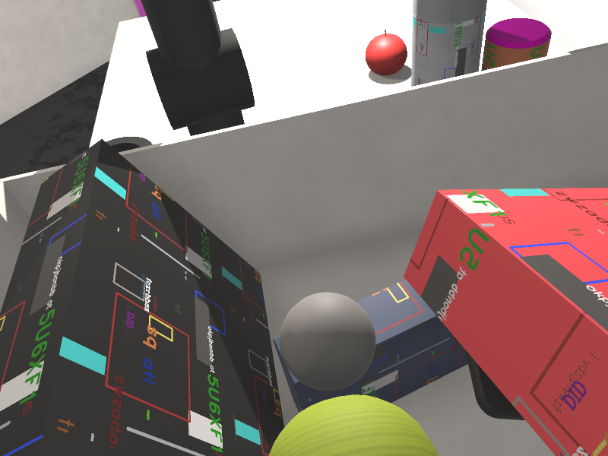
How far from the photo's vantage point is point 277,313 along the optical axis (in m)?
0.459

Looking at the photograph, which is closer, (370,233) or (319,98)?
(370,233)

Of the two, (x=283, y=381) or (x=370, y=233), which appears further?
(x=370, y=233)

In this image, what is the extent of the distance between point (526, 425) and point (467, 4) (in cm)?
38.8

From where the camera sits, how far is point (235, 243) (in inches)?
18.38

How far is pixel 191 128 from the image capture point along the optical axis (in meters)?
0.488

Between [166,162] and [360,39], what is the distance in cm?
55.5

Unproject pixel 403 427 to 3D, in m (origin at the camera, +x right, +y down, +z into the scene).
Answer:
(0.042, 0.084, 0.208)

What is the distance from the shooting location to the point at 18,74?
2364mm

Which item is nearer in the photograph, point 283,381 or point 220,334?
point 220,334

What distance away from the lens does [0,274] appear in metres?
0.345

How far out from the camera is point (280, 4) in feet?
3.242

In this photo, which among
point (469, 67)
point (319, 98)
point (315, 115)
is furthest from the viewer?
point (319, 98)

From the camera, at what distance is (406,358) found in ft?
1.133

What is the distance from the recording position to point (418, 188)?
18.13 inches

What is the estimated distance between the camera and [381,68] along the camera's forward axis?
2.332 feet

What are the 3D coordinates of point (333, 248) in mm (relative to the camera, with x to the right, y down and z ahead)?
(30, 20, 496)

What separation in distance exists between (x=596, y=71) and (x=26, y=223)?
48.2 cm

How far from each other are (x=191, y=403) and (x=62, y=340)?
88 millimetres

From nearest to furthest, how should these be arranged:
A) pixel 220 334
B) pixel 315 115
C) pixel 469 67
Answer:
pixel 220 334, pixel 315 115, pixel 469 67

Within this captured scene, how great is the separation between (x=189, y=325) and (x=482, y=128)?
0.964 ft

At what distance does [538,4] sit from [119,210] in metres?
0.908

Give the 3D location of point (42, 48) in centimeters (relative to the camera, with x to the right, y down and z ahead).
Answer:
(-128.2, -88.3, 241.3)
